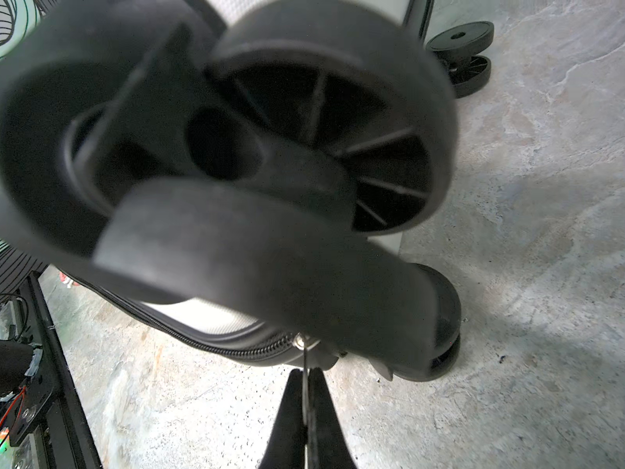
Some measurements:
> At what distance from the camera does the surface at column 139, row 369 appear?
29.2 cm
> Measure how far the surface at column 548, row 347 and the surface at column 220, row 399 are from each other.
24.3 cm
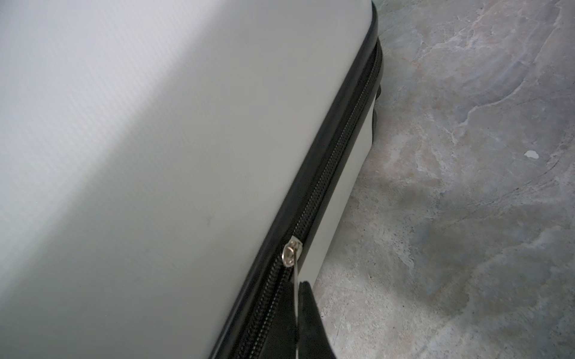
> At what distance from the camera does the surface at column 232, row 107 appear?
7.0 cm
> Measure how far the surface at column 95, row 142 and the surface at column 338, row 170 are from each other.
10.8 cm
